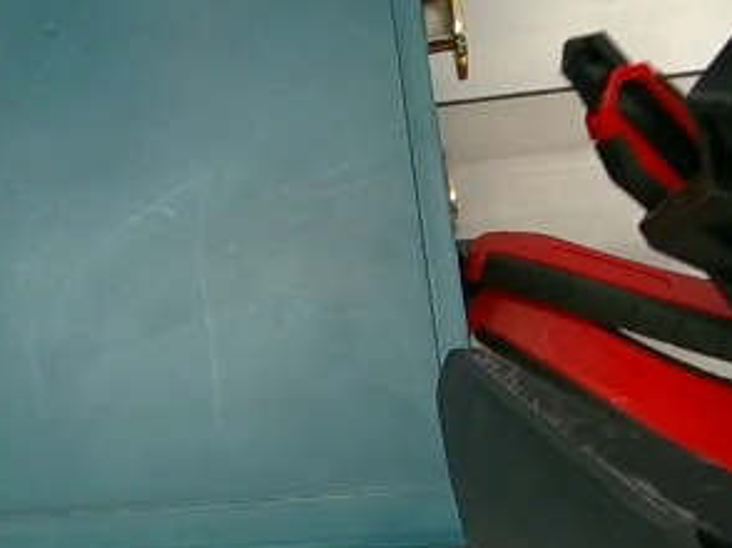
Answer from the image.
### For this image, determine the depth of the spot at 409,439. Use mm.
248 millimetres.

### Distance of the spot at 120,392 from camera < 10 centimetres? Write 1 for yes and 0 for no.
0

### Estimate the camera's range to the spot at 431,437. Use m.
0.248 metres.

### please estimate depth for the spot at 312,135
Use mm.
276 millimetres.

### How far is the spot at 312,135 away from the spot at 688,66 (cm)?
30.9 centimetres.

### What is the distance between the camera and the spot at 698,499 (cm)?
9.2 centimetres.

